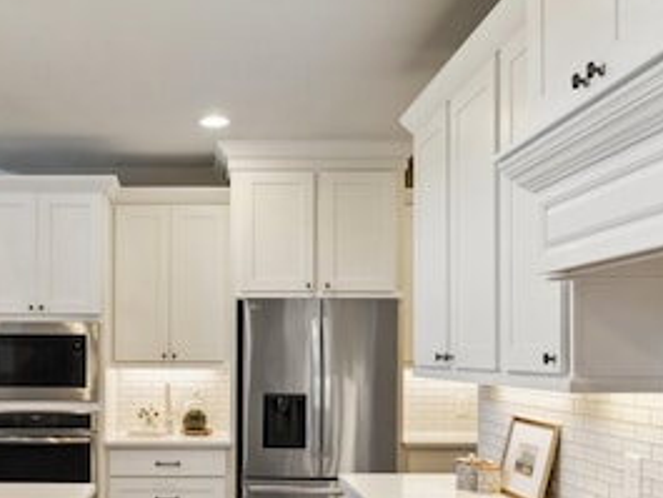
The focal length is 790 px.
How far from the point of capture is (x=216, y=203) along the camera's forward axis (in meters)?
5.17

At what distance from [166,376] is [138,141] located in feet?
5.09

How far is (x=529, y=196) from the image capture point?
251cm

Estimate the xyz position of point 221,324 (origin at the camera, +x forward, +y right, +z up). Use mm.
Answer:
(5058, -722, -489)

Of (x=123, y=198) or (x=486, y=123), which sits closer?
(x=486, y=123)

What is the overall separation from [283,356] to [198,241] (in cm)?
100

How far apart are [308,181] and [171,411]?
69.2 inches

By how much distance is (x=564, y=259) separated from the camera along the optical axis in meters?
2.00

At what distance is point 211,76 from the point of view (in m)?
3.87

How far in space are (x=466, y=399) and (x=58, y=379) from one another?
264 centimetres

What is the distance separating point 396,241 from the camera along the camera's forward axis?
4951 mm

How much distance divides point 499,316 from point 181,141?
298cm

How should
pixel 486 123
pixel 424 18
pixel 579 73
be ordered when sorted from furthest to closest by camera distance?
pixel 424 18, pixel 486 123, pixel 579 73

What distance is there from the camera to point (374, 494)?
2.97 m

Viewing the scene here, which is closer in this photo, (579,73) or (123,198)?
(579,73)

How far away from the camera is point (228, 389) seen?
4.86 m

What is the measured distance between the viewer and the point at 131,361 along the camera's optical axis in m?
4.92

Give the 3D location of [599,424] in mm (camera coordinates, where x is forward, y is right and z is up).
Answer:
(2626, 826, -564)

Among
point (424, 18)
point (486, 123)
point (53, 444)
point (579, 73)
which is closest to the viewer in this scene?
point (579, 73)

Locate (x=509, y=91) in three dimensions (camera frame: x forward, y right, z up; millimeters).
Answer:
(2669, 525, 471)

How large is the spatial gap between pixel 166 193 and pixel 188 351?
103cm

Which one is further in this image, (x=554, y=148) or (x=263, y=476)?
(x=263, y=476)

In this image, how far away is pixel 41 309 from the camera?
4676 millimetres
